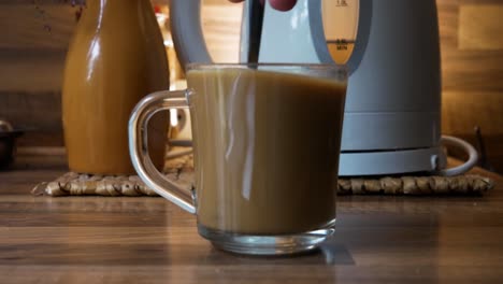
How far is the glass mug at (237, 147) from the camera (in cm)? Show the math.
Edge pixels: (128, 152), (340, 152)
True span ~ 15.2 cm
Span in pixels = 340 - 128 = 212 px
Focal length ~ 610 px
Distance from the camera = focal length * true span / span in pixels = 610 * 15.2 / 212 = 43.7 cm
